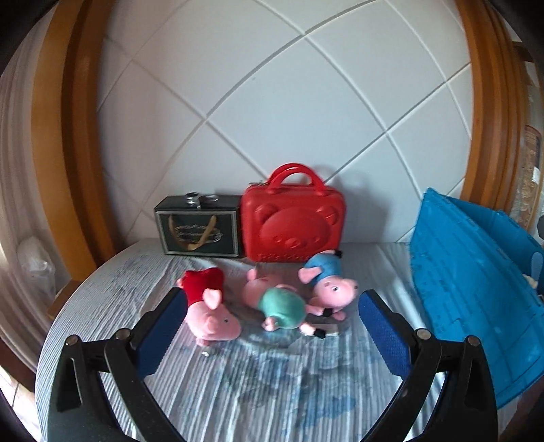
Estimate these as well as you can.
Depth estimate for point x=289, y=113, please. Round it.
Approximately 55 centimeters.

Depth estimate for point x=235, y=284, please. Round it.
Approximately 54 centimeters.

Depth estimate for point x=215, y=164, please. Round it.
Approximately 62 centimeters.

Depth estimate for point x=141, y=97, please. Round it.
Approximately 49 centimeters.

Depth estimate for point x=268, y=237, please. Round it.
Approximately 55 centimeters.

